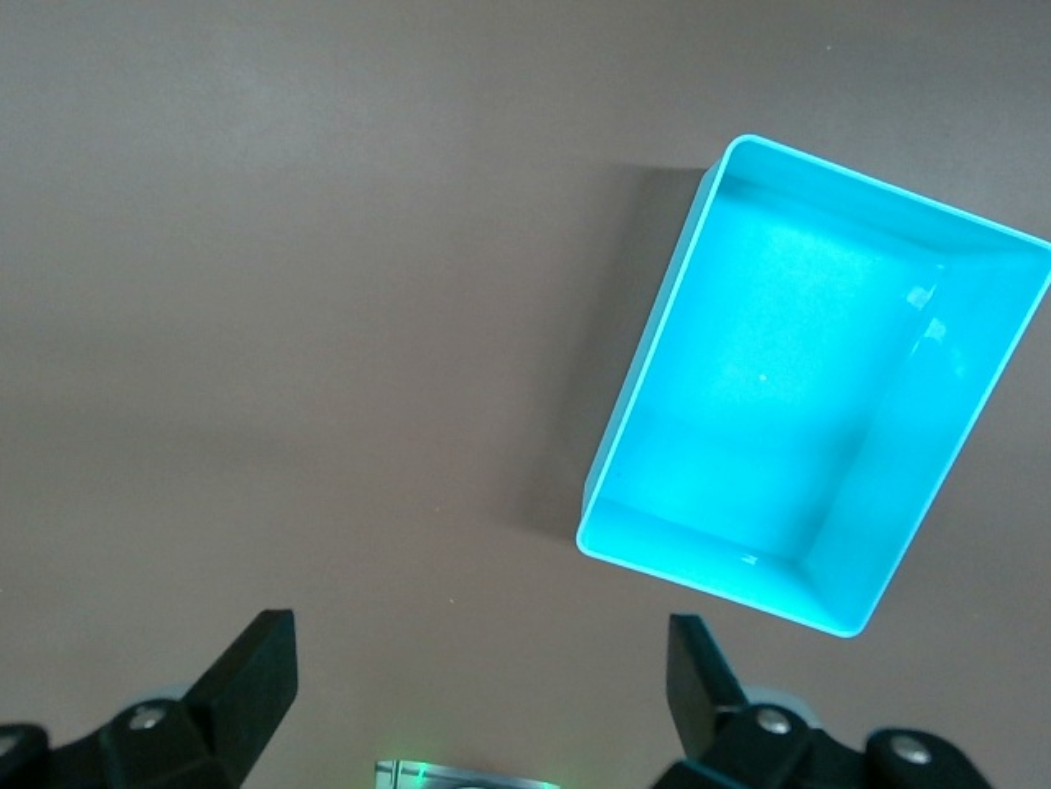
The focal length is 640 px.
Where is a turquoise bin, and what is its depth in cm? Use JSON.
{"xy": [841, 316], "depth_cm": 54.0}
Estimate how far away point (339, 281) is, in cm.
55.0
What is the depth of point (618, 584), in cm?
61.1
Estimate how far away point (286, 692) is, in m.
0.145
